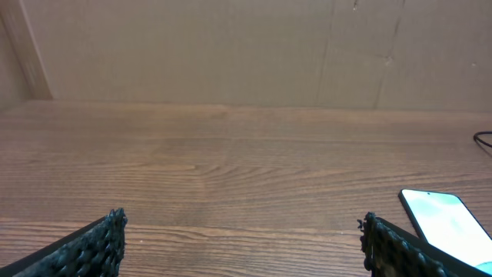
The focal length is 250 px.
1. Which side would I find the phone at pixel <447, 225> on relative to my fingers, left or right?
right
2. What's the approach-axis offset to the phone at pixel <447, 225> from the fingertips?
5.9 in
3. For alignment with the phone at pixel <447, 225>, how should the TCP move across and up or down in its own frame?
right: 9.5 in, then down: 6.0 in
